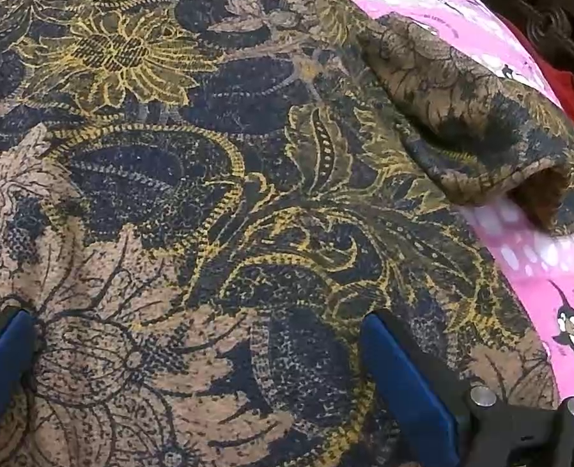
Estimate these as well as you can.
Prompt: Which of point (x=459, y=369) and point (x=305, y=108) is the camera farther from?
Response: Point (x=305, y=108).

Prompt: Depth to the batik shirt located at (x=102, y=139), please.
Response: 137 millimetres.

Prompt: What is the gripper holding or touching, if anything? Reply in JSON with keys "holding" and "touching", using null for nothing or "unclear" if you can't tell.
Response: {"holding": null, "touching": "unclear"}

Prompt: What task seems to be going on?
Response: The gripper seems to be handling a piece of patterned fabric, perhaps to fold or spread it.

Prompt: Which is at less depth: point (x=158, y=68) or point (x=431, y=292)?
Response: Point (x=431, y=292).

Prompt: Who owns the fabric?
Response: I can't tell who owns it from the photo.

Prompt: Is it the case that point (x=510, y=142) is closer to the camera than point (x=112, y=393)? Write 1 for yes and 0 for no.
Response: 0

